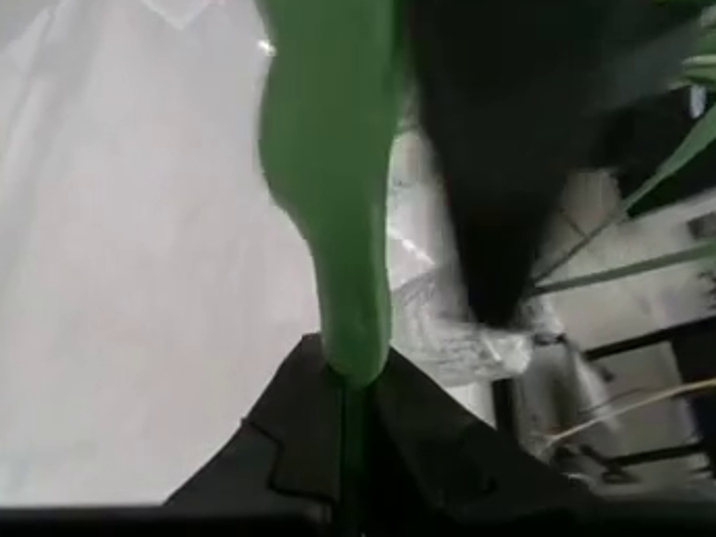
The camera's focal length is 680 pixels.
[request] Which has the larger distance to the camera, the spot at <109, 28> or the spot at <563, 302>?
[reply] the spot at <563, 302>
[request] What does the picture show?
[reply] A close-up wrist-camera view of a smooth green object held at the tip of a dark gripper, with a pale surface behind it.
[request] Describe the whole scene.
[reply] A smooth green object hangs down from the top of the view to the dark gripper at the bottom, with a blurry dark shape beside it. A plain whitish surface fills the left side. On the right are thin green leaves or stems, some clear crinkled material and a cluttered, blurry background.
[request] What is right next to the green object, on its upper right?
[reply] A blurry dark shape
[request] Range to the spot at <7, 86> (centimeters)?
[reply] 25.4 cm
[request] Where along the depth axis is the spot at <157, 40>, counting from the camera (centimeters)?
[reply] 34.4 cm
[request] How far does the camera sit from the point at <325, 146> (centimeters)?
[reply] 8.8 cm
